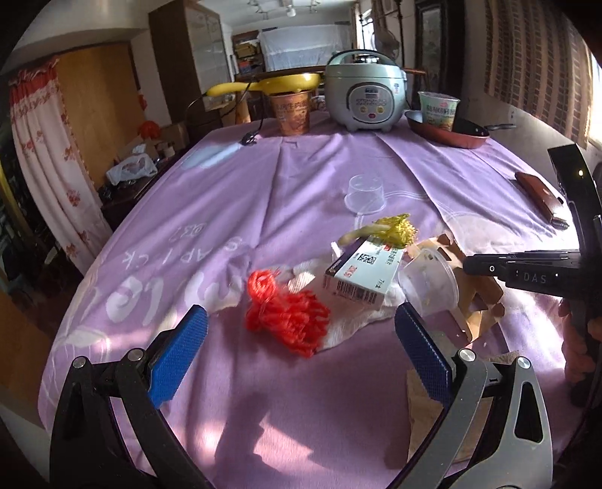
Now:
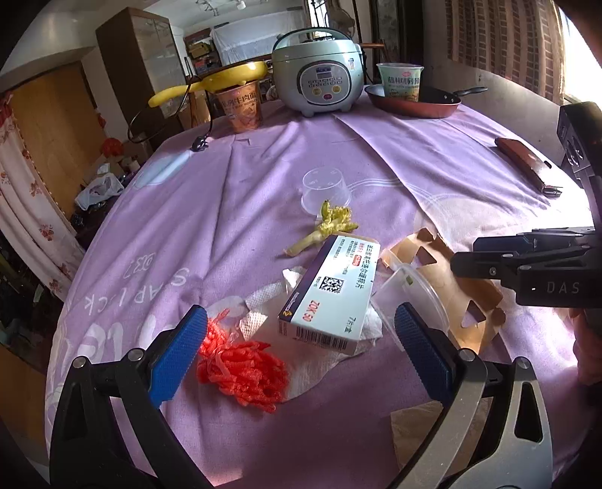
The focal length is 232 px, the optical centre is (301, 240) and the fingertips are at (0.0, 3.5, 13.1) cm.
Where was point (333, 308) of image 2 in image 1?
[368, 272]
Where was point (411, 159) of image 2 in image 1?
[438, 180]
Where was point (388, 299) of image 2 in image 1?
[410, 275]
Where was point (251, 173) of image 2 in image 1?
[300, 171]
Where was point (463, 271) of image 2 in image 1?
[472, 270]
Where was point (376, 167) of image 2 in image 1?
[408, 182]
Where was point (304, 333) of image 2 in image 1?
[343, 286]
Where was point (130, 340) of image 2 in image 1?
[171, 293]
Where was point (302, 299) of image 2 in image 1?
[344, 263]
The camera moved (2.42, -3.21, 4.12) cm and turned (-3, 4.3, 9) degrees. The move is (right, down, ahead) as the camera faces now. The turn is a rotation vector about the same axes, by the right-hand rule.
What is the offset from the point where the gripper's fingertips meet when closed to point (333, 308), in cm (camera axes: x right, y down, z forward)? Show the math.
Same point in image 1: (368, 272)
Lens distortion: small
Corrected for the turn = (368, 272) rotated by (3, -4.3, -9) degrees = (352, 250)
Parallax in y = 250 − 308 = -58 px
Pixels from centre = 250 − 240 = 10 px
Depth = (focal length × move down − pixels from centre × move ahead) ÷ parallax = (232 × (-3.21) − 10 × 4.12) ÷ (-58) = (-744.72 − 41.2) ÷ (-58) = -785.92 ÷ (-58) = 13.6 cm
Right of the camera ≈ 2.0 cm
Down from the camera ≈ 4.1 cm
Offset = (right, down, depth) − fingertips = (2.0, 4.1, 13.6) − (0.0, 3.5, 13.1) = (2.0, 0.6, 0.5) cm
Would closing now pinch that exact spot? maybe
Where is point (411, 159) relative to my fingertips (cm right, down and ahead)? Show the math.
Same point in image 1: (438, 180)
Lens distortion: too large to triangulate
Depth ≈ 29.0 cm
Right of the camera ≈ 15.6 cm
Down from the camera ≈ -11.6 cm
Offset = (right, down, depth) − fingertips = (15.6, -11.6, 29.0) − (0.0, 3.5, 13.1) = (15.6, -15.1, 15.9) cm
Would closing now pinch that exact spot? no
